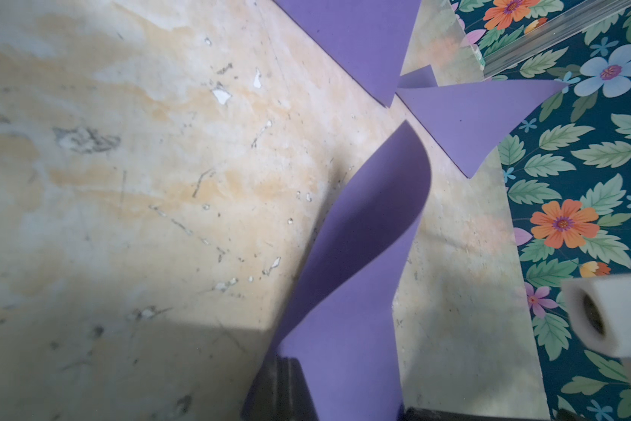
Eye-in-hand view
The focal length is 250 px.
which direction should the robot hand go, and how much, to face the purple paper at [361, 30] straight on -> Right 1.9 inches, up 4.7 inches
The purple paper at [361, 30]: how far in front of the fingers, along the direction the hand points? -> 5.4 inches
